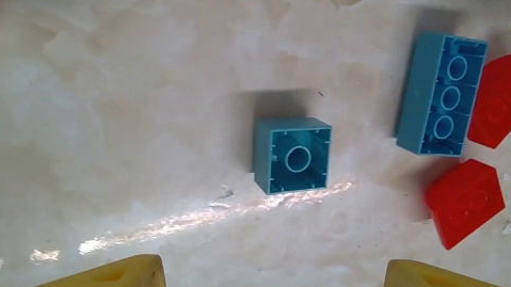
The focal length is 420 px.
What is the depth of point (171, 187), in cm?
20.1
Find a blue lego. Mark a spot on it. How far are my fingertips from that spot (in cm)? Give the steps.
Where the fingertips would meet: at (276, 278), depth: about 9.4 cm
Blue lego: at (444, 76), depth: about 21.8 cm
Forward = object depth - fingertip depth = 21.8 - 9.4 = 12.4 cm
Right of the fingertips: about 8.9 cm
Down from the fingertips: about -6.0 cm
Total distance = sqrt(forward^2 + right^2 + down^2) = sqrt(12.4^2 + 8.9^2 + (-6.0)^2) = 16.4 cm
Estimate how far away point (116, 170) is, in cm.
18.9
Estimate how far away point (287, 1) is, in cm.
19.9
